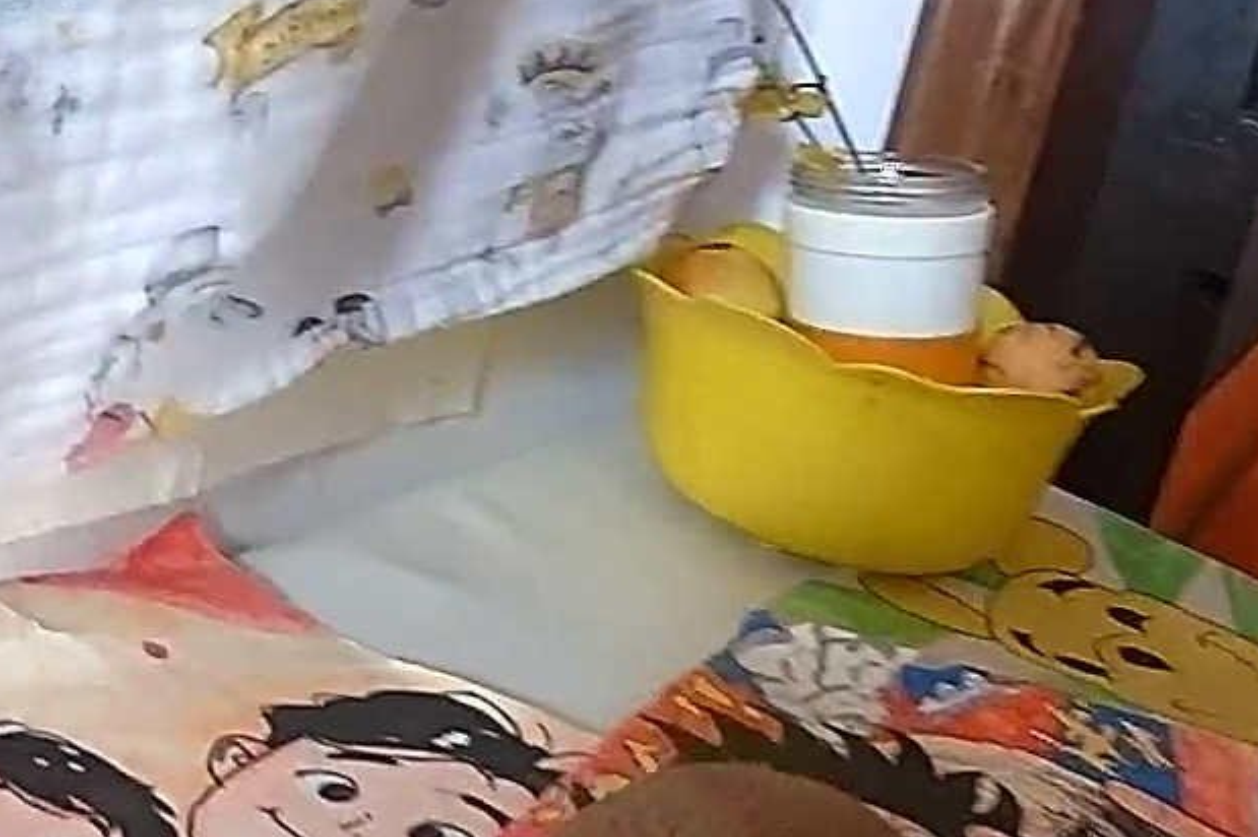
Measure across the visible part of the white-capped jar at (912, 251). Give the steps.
True size ~ 8.2 cm
Edge pixels: (782, 240), (989, 258)
Apparent size = sqrt((989 - 782)**2 + (258 - 240)**2) = 208 px
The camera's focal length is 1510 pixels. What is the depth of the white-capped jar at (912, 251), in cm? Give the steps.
Depth = focal length * true size / apparent size = 1510 * 8.2 / 208 = 59.5 cm
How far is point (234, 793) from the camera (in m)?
0.370
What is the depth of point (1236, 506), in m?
0.947
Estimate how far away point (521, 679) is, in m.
0.467
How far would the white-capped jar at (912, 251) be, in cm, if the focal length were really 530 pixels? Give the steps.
Depth = focal length * true size / apparent size = 530 * 8.2 / 208 = 20.9 cm
